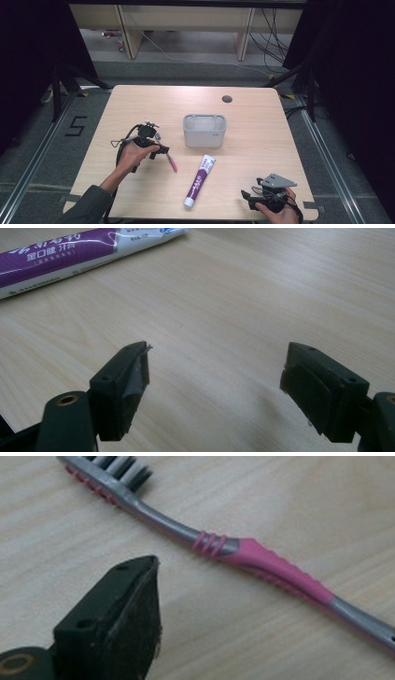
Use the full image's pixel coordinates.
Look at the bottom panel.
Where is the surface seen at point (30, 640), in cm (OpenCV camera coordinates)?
(-5.3, 2.3, 13.2)

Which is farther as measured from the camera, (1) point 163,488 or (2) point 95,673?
(1) point 163,488

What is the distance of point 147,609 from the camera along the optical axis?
0.302 feet

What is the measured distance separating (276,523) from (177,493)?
0.039 metres

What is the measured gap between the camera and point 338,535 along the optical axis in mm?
142

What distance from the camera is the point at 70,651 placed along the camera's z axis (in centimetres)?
6.9

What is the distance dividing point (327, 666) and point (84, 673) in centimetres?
9.3

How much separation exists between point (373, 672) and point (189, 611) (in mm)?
71

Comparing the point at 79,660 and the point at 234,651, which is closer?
the point at 79,660

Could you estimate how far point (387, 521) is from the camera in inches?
5.66

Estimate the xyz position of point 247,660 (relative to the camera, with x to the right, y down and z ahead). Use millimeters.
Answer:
(18, 32, 133)

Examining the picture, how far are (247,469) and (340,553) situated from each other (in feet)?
0.159

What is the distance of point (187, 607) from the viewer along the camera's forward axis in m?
0.135

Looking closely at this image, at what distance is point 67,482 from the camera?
5.59 inches

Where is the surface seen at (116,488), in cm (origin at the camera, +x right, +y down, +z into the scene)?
(-2.7, -2.7, 13.2)

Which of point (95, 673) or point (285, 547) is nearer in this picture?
point (95, 673)

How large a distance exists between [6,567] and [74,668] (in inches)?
3.16

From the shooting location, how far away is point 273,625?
135mm

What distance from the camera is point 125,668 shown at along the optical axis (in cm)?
7.8

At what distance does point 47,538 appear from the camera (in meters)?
0.138

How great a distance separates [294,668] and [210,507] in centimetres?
6.6
